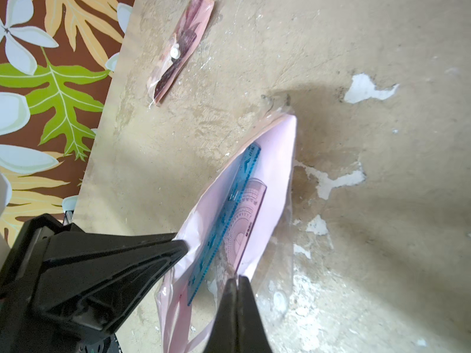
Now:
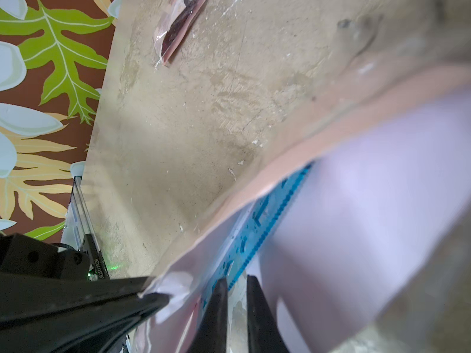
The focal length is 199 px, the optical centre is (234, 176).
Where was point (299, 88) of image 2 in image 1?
[254, 114]
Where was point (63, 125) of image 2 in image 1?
[59, 162]
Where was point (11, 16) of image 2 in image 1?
[21, 72]
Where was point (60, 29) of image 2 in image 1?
[63, 81]
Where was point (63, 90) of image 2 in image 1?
[61, 131]
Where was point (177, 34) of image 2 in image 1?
[166, 82]
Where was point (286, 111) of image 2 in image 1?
[247, 130]
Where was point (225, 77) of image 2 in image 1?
[204, 111]
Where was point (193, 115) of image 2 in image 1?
[180, 141]
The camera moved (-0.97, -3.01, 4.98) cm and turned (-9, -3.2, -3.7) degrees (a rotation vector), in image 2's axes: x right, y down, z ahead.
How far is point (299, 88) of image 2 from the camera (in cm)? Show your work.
Same point in image 1: (254, 114)
Lens distortion: small, but non-square pixels can throw off triangulation
Estimated depth ~ 13.9 cm
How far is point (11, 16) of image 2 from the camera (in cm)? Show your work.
Same point in image 1: (21, 72)
Lens distortion: small, but non-square pixels can throw off triangulation
Estimated depth ~ 36.2 cm
